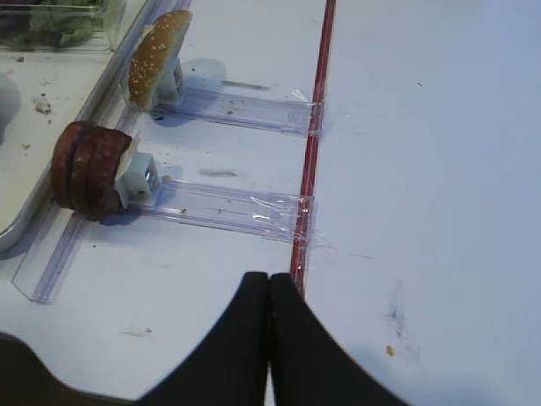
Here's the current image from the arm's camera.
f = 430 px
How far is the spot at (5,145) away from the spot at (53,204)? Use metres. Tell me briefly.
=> Roughly 0.076 metres in a straight line.
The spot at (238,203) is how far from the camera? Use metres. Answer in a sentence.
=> It's about 0.344 metres away.
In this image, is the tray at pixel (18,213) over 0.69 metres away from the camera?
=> no
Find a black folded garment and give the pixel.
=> No black folded garment in view, so I can't say.
